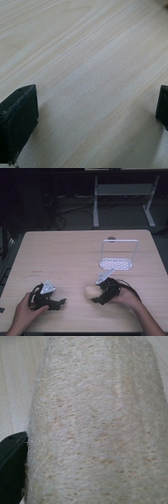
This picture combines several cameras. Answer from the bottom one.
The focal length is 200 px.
What's the distance to the spot at pixel (59, 348) from the camera position?

7.5 centimetres

Tell me how far into the scene the spot at pixel (80, 416) sits, measured from the camera.

6.3 centimetres

Find the distance between the spot at pixel (81, 411) and the camera.

6.4 centimetres

